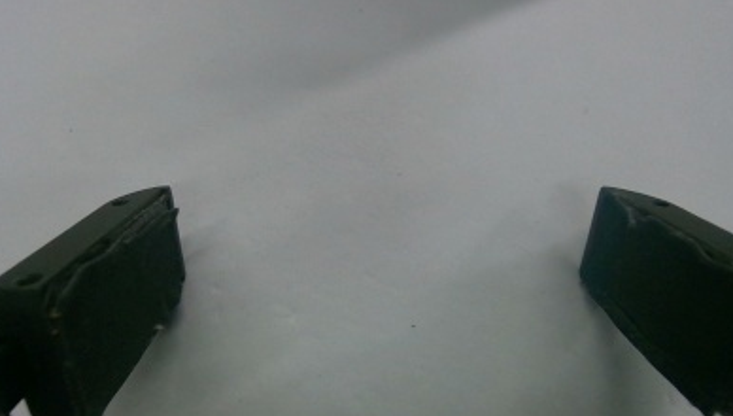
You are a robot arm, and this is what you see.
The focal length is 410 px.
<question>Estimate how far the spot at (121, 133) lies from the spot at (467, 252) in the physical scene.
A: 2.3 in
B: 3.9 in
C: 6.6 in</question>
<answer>B</answer>
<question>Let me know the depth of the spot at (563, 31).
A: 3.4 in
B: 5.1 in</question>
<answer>B</answer>
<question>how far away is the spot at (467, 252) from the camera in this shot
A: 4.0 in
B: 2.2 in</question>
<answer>A</answer>
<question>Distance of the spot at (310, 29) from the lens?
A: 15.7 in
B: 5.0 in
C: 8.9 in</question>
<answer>B</answer>
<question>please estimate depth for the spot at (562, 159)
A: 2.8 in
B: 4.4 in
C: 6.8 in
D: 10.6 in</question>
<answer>B</answer>
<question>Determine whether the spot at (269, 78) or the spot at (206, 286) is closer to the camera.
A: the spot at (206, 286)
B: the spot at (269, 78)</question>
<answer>A</answer>
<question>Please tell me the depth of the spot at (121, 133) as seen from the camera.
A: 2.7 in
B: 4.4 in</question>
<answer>B</answer>
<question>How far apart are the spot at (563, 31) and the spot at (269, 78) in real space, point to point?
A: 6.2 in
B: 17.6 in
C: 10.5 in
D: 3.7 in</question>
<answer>D</answer>
